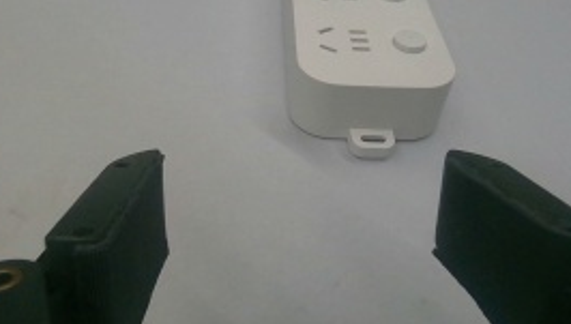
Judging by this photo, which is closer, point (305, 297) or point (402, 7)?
point (305, 297)

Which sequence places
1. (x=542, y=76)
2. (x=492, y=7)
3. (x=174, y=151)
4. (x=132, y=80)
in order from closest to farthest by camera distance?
(x=174, y=151) → (x=132, y=80) → (x=542, y=76) → (x=492, y=7)

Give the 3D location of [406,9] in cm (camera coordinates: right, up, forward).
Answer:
(5.8, 7.3, 22.6)

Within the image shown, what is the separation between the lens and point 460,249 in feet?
0.316

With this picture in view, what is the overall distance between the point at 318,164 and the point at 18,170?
12.3 cm

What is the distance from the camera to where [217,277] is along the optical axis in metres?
0.161

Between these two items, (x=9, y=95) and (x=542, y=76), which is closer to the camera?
(x=9, y=95)

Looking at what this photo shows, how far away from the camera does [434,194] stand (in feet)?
0.641

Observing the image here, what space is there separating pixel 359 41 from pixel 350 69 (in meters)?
0.021

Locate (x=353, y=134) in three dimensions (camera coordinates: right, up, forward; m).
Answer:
(0.028, 0.012, 0.199)

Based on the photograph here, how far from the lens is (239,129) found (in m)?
0.208

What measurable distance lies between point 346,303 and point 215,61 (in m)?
0.138

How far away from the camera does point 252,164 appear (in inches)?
7.70

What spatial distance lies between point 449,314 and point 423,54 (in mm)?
106

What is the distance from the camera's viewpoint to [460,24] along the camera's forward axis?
0.280 meters

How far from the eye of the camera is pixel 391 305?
6.36 inches

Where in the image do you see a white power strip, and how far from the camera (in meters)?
[361, 9], 0.222 meters

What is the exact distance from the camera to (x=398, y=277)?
0.168 meters
